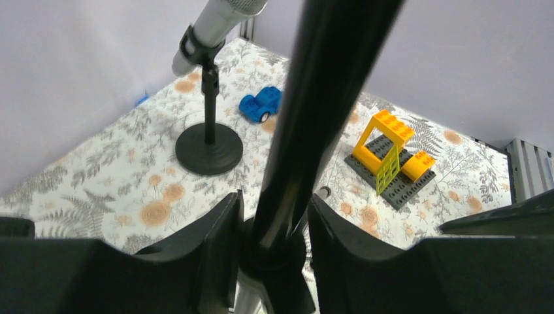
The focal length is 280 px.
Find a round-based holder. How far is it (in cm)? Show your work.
Location: (208, 159)
Edges: (176, 149), (242, 149)
Apparent span = 242 - 176 = 66 px
True span ≈ 10.9 cm
Depth = focal length × true span / apparent span = 280 × 10.9 / 66 = 46.2 cm
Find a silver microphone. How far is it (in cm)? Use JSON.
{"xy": [224, 13], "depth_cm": 25.9}
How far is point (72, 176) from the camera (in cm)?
41.0
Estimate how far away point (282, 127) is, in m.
0.07
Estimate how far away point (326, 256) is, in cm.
9.0
